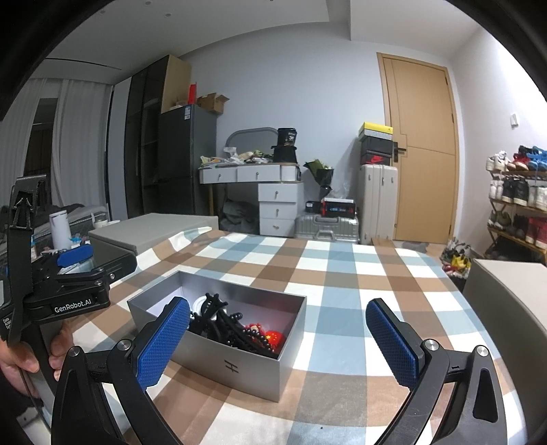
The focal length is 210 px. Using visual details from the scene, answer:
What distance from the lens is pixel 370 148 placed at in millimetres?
1505

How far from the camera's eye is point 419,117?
1.57 metres

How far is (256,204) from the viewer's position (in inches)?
86.42

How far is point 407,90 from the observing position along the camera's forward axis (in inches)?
59.52

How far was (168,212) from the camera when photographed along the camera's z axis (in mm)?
2078

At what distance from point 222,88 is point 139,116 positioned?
1.14 meters

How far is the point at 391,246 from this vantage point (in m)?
1.33

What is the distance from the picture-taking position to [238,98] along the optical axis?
2.01 metres

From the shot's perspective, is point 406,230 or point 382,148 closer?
point 382,148

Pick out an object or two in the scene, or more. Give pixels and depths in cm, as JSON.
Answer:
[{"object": "lidless silver cardboard box", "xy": [239, 366], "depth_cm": 14.7}, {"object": "cloth", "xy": [342, 274], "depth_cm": 40.6}, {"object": "red trinket", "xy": [273, 337], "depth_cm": 22.4}]

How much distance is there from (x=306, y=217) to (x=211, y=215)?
1.13 metres

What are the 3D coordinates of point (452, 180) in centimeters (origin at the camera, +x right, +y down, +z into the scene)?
(187.1, -61.5, 164.3)

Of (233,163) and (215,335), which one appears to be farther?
(233,163)

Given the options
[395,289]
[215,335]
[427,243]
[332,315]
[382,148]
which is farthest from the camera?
[427,243]

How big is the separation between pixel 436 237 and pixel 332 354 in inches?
92.63

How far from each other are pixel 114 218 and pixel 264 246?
10.076ft

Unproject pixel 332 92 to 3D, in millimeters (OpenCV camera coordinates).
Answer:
(547, -1494, 1754)

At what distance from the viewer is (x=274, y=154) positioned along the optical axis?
1759 millimetres
